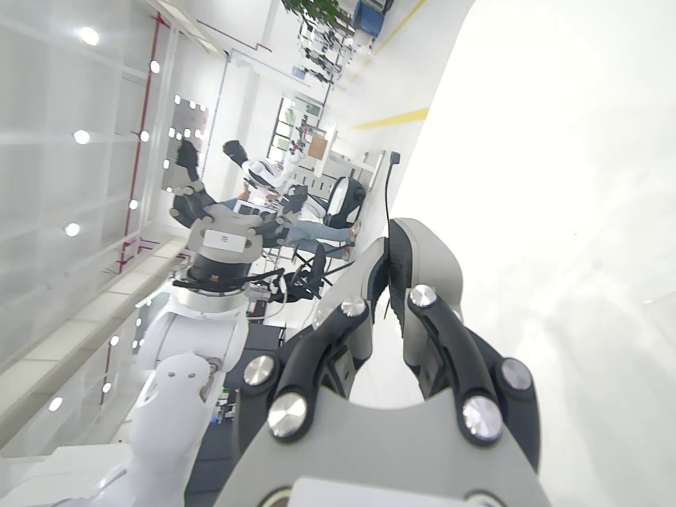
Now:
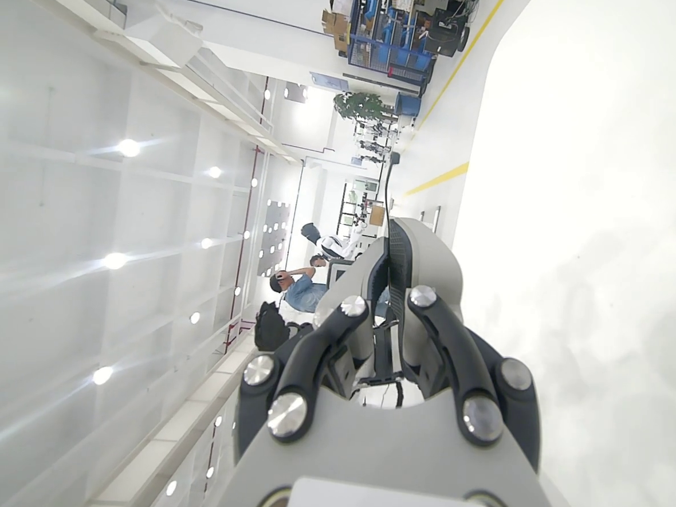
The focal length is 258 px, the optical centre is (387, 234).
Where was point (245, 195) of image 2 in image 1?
[141, 81]
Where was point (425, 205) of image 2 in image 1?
[372, 146]
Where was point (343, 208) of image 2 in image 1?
[277, 128]
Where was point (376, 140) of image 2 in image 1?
[325, 52]
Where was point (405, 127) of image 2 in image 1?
[362, 47]
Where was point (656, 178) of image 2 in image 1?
[569, 196]
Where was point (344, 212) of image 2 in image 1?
[277, 132]
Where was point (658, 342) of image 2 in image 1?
[531, 321]
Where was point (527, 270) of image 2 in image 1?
[455, 245]
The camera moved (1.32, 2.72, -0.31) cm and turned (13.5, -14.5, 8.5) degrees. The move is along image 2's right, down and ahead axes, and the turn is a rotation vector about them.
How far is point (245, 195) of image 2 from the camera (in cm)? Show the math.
In image 1: (141, 81)
Lens distortion: small
Without the rotation = (141, 81) rotated by (-13.5, 14.5, -8.5) degrees = (246, 196)
Disparity in x = 246 - 245 = 1 px, too small to triangulate
Depth by eye: about 663.2 cm
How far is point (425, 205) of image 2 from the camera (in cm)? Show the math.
In image 1: (372, 146)
Lens distortion: small
Without the rotation = (372, 146) rotated by (-13.5, 14.5, -8.5) degrees = (429, 208)
Disparity in x = 429 - 425 = 4 px, too small to triangulate
Depth by eye: about 342.8 cm
